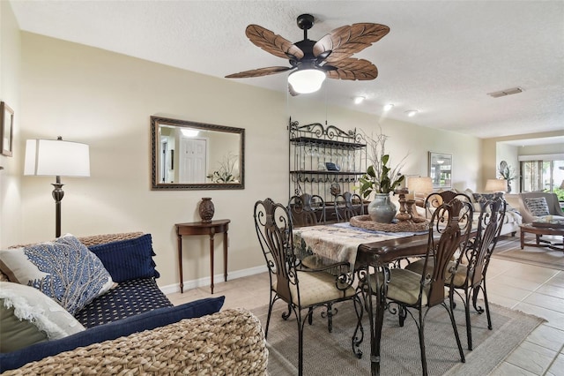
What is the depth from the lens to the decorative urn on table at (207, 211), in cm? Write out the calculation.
Edge pixels: (206, 197), (206, 222)
Real size parallel to the image plane ≈ 29.5 cm
Apparent size = 222 - 197 = 25 px
Focal length ≈ 280 px
Distance from the camera = focal length · real size / apparent size = 280 · 29.5 / 25 = 330.4 cm
